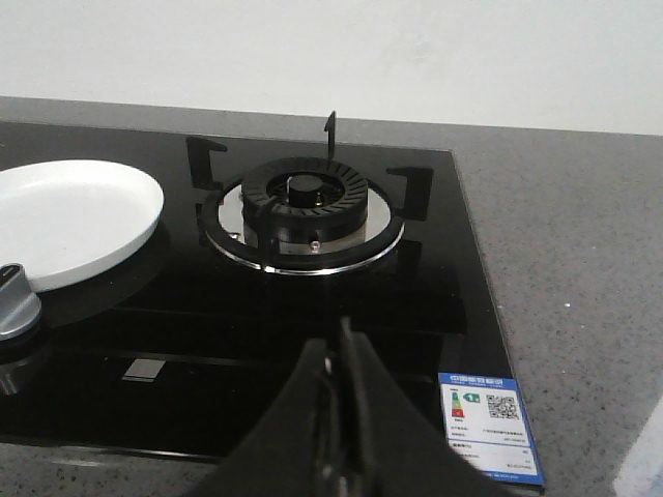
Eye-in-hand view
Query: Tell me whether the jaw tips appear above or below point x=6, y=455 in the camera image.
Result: above
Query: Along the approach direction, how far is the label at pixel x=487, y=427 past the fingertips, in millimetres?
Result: 127 mm
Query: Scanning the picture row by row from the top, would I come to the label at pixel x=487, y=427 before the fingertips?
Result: no
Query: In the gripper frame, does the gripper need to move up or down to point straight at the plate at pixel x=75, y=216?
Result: down
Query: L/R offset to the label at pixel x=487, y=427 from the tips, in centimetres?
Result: right by 8.2 cm
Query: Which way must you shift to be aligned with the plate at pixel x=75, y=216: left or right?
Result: left
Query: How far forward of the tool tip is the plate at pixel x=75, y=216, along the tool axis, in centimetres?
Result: 31.1 cm
